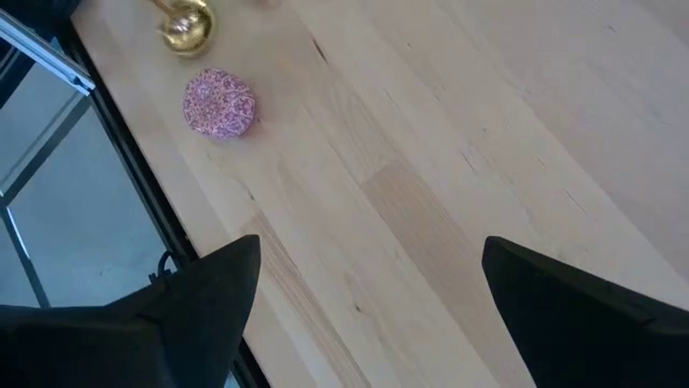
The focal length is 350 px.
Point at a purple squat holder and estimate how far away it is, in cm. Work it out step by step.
Pixel: (219, 106)
Edges: (185, 93), (254, 115)
Size in the image = √((254 - 185)² + (115 - 93)²) = 72 px
True size ≈ 6.6 cm
Depth = focal length · true size / size in the image = 350 · 6.6 / 72 = 32.1 cm
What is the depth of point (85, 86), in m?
0.428
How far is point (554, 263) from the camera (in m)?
0.085
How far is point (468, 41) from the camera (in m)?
0.275
